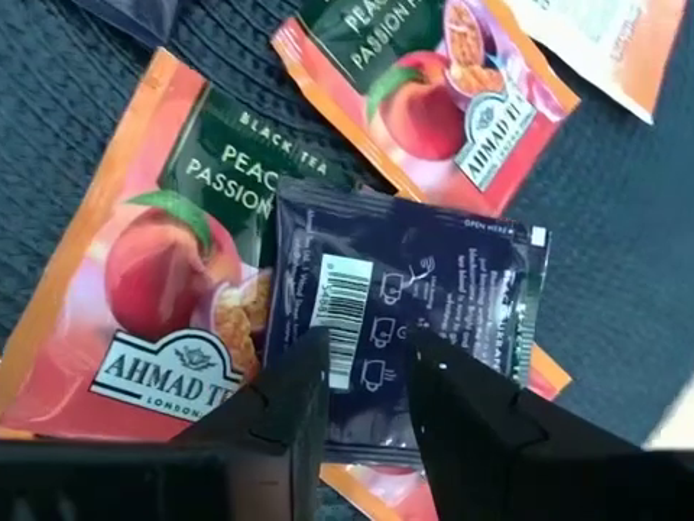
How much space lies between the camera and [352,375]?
0.111 m

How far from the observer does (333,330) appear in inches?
4.33

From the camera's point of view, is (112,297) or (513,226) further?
(513,226)

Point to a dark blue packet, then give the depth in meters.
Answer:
[414, 310], 0.118 meters

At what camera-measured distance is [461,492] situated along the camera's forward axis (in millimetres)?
71

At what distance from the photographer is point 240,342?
0.332 feet

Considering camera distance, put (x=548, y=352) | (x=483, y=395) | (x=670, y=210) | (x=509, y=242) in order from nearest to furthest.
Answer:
(x=483, y=395), (x=509, y=242), (x=548, y=352), (x=670, y=210)

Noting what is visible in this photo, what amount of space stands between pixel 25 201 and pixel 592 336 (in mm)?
170

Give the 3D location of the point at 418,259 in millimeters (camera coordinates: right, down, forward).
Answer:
(18, 0, 119)

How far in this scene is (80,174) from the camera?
0.292ft

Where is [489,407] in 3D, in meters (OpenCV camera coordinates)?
(0.020, 0.021, 0.069)

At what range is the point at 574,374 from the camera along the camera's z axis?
0.160 meters

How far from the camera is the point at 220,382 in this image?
99mm

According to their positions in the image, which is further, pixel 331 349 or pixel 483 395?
pixel 331 349

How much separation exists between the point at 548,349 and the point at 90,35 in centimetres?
15.1

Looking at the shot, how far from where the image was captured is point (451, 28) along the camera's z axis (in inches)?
5.14

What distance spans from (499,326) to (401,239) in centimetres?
3.8

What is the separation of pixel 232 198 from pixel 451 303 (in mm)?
61
